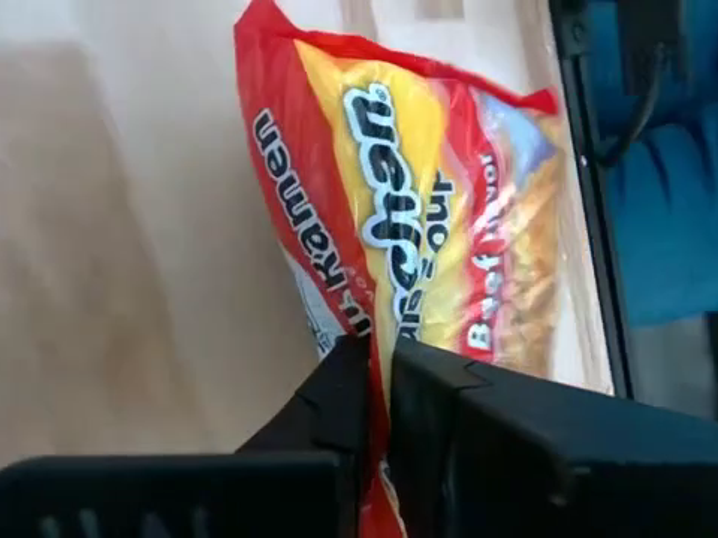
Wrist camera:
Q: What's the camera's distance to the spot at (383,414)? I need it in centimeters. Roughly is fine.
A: 9
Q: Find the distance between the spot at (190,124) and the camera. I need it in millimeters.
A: 127
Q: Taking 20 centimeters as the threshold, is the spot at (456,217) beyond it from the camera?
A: no
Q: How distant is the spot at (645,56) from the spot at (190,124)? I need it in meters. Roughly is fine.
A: 0.19
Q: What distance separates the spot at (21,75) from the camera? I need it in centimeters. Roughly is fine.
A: 10
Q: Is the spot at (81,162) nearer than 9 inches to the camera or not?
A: yes
